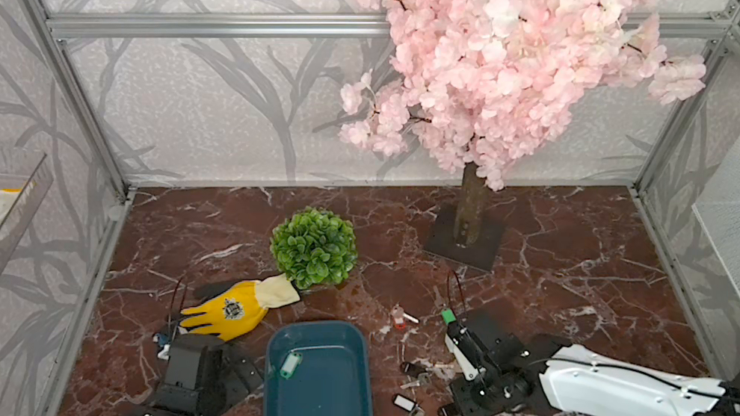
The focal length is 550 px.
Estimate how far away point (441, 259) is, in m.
1.10
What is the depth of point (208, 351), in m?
0.66
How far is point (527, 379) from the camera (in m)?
0.64
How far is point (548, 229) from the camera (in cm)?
115.2
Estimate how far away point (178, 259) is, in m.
1.11
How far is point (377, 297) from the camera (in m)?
1.04
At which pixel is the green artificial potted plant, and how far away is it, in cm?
(315, 246), 95.3 cm
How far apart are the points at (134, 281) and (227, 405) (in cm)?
42.5
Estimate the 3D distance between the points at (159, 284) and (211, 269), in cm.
10.2
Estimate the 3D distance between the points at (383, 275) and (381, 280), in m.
0.02
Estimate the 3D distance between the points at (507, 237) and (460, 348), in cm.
46.7
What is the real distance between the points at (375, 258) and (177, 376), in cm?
54.4
